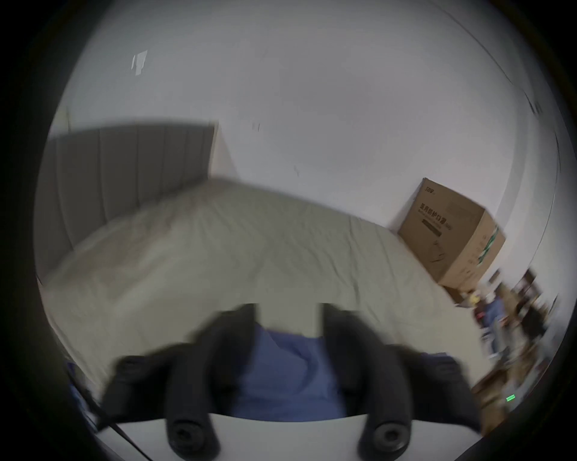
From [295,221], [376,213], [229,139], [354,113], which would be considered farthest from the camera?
[376,213]

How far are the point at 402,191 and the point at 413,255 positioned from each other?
1.487 feet

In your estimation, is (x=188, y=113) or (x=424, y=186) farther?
(x=424, y=186)

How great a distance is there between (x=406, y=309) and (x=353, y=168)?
862mm

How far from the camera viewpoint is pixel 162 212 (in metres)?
0.490

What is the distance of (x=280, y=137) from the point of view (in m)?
0.944

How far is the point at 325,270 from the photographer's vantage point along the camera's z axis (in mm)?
512

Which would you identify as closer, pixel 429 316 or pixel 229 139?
pixel 429 316

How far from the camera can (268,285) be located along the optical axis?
397 mm

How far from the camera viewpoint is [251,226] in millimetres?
595

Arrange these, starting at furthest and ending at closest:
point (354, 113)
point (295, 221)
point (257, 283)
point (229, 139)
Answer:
point (229, 139), point (354, 113), point (295, 221), point (257, 283)

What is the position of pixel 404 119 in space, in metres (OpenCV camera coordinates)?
(0.741, -0.723, 0.776)

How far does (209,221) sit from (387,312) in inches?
25.54

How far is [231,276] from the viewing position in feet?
1.247

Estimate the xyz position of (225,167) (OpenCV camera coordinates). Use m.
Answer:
(-0.430, -0.431, 1.053)

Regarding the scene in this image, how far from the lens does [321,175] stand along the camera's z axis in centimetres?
103.9

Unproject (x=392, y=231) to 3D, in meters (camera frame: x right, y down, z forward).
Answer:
(0.774, 0.002, 1.131)

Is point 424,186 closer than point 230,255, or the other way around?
point 230,255

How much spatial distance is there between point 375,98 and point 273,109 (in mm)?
639

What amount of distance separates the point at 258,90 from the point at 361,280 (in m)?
1.145

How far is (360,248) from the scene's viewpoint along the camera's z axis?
2.343ft

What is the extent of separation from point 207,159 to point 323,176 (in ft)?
2.468

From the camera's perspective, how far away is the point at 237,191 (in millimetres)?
836
